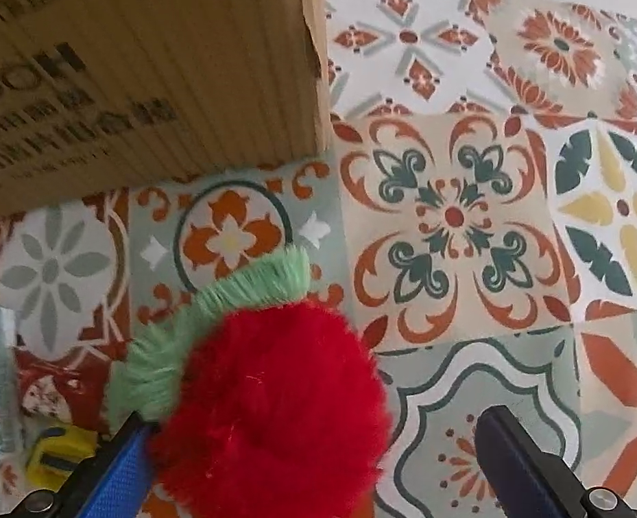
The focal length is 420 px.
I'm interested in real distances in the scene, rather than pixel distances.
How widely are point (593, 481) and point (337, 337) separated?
14.1 cm

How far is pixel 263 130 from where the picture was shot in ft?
0.469

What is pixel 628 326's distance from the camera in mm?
153

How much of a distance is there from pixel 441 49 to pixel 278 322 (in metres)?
0.165

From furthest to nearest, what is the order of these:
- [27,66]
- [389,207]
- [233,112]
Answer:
1. [389,207]
2. [233,112]
3. [27,66]

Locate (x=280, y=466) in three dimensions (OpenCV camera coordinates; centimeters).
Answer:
(-0.9, 5.0, 9.4)

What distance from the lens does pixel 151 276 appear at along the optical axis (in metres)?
0.169

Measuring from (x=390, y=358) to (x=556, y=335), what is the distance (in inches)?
2.85

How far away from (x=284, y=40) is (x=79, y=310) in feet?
0.472

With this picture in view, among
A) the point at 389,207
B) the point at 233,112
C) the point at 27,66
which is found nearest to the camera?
the point at 27,66

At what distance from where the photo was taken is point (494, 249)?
0.165 metres

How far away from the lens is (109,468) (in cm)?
7.9

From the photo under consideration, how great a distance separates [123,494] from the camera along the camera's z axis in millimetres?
81

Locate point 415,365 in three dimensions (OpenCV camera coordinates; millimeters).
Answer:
(37, 40, 155)

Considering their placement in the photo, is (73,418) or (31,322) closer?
(73,418)

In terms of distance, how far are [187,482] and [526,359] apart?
0.134 meters

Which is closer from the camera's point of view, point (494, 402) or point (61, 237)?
point (494, 402)

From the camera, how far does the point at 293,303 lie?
0.381 ft

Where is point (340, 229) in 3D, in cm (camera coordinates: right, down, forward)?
(0.9, -1.2, 17.0)

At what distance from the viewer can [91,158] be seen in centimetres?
14.1

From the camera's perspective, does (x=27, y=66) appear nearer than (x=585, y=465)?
Yes

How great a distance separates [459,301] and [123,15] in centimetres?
14.9

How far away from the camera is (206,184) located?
178 millimetres
